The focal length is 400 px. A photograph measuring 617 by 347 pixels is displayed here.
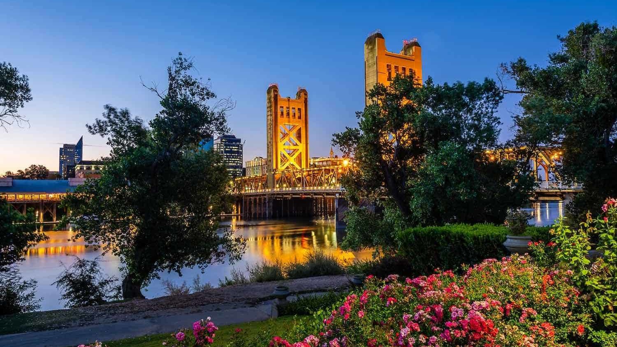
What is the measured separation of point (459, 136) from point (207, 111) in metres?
8.43

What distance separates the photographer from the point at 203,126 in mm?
11508

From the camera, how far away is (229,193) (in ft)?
42.7

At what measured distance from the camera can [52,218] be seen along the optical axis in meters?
61.2

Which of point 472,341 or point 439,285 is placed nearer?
point 472,341

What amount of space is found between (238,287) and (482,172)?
8.80 meters

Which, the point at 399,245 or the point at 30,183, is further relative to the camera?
the point at 30,183

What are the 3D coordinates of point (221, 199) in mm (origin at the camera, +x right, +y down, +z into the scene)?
(-2750, 806, 12641)

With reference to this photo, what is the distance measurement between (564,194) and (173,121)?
2741 centimetres

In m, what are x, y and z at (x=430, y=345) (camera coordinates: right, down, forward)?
(0.94, 1.34, 3.10)

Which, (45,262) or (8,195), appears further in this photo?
(8,195)

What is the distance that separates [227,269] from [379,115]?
46.9ft

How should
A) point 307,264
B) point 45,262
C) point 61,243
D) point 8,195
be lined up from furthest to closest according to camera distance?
point 8,195, point 61,243, point 45,262, point 307,264

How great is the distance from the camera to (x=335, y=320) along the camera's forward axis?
3691mm

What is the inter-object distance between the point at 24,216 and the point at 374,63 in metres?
31.8

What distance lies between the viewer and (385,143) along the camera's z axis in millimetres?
14953

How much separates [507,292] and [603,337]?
0.88 metres

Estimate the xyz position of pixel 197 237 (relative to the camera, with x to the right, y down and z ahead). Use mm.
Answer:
(-3204, 1848, 11516)

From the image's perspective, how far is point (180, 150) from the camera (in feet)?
38.5

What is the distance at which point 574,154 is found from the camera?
1277cm

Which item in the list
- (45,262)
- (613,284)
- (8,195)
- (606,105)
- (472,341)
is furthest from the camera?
(8,195)

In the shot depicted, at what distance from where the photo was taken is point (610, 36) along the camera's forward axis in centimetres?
1180

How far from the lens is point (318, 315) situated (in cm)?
398
